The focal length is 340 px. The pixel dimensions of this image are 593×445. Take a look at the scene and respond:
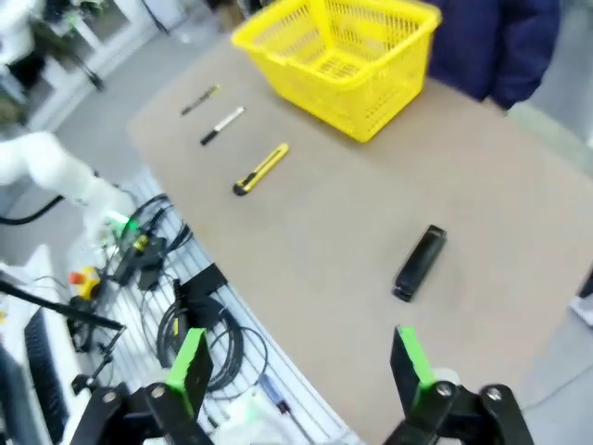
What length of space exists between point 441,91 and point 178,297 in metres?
0.745

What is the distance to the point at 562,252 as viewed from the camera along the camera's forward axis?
0.420 meters

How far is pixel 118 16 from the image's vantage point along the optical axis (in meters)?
2.986

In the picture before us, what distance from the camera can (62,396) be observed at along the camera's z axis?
0.683m

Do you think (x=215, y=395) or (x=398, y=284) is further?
(x=215, y=395)

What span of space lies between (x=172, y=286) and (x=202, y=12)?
11.448 ft

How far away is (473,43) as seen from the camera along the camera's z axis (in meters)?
0.580

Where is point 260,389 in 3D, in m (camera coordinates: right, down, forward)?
(-0.072, 0.322, 0.628)

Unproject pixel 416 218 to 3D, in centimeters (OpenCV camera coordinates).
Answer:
(19.8, -2.0, 53.2)

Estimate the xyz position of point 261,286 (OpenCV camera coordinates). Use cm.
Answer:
(-6.0, 9.6, 57.1)

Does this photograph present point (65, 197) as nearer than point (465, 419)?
No

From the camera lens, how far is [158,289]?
81.9cm

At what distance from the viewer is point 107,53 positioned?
10.545 ft

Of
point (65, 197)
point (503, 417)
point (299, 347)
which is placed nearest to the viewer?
point (503, 417)

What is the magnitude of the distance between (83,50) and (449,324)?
14.334 feet

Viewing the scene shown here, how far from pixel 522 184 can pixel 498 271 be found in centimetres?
16.9

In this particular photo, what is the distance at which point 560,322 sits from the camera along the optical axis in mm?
382

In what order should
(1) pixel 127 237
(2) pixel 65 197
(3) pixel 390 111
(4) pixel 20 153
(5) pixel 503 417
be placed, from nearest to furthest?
(5) pixel 503 417
(3) pixel 390 111
(4) pixel 20 153
(2) pixel 65 197
(1) pixel 127 237

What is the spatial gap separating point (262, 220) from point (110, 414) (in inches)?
21.92

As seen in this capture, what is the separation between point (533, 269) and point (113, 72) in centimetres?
436.4

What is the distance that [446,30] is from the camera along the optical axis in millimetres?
602

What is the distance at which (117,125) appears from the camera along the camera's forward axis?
2.681m

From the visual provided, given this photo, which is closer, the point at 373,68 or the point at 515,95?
the point at 373,68
